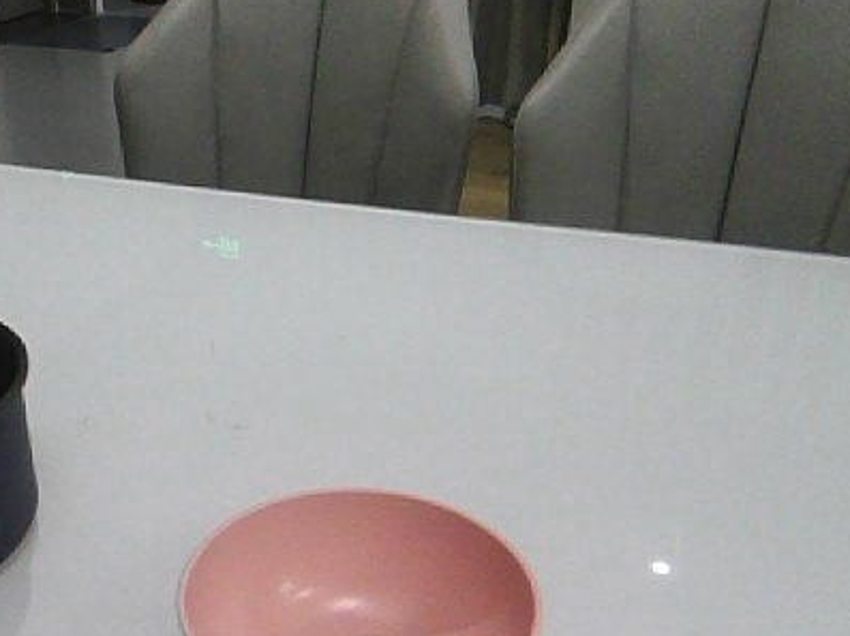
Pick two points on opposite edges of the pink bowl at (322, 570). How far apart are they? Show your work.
True size ≈ 13.1 cm
Edges: (180, 601), (538, 605)
Size in the image = √((538 − 180)² + (605 − 601)²) = 358 px
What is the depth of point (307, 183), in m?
1.47
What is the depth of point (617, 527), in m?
0.52
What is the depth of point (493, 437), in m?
0.60
